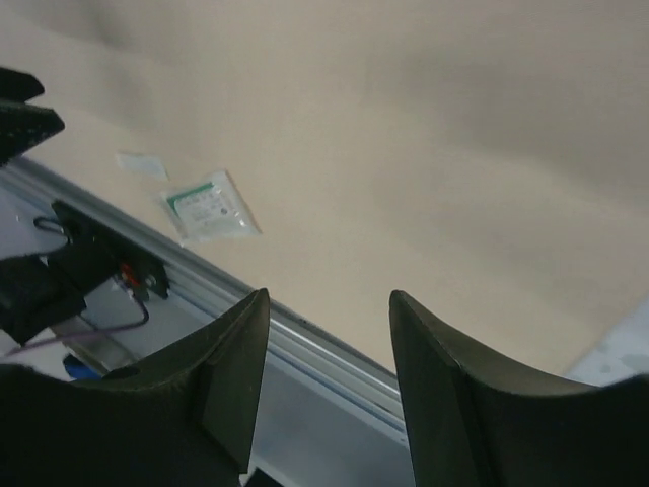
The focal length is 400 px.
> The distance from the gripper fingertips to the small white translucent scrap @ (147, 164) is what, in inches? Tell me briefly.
About 10.8 inches straight-line.
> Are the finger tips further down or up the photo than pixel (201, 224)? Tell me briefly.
The finger tips are further down in the photo.
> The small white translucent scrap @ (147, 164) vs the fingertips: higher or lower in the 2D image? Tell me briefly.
In the 2D image, the small white translucent scrap @ (147, 164) appears higher than the fingertips.
